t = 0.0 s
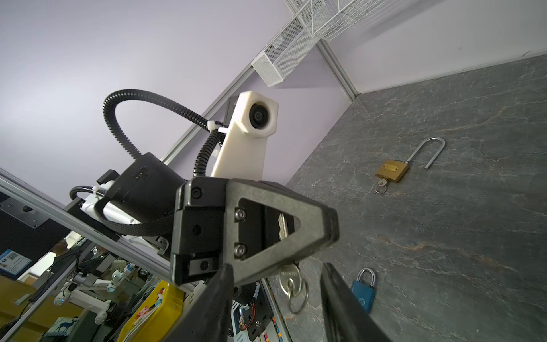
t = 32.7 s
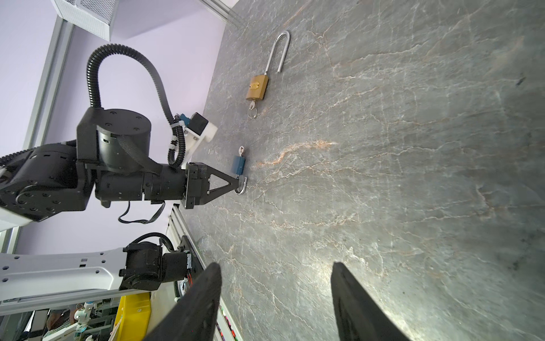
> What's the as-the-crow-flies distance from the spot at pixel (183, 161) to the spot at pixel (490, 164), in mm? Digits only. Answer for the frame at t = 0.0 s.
780
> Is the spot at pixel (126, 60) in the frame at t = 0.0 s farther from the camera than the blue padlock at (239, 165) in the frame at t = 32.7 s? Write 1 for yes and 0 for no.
1
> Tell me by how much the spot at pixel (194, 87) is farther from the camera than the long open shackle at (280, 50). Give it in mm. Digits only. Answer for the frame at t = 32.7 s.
337
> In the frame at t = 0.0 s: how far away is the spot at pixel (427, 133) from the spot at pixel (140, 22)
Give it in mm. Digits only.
858
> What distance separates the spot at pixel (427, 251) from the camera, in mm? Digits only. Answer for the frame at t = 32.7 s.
151
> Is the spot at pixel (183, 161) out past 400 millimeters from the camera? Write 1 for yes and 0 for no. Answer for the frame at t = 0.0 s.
1
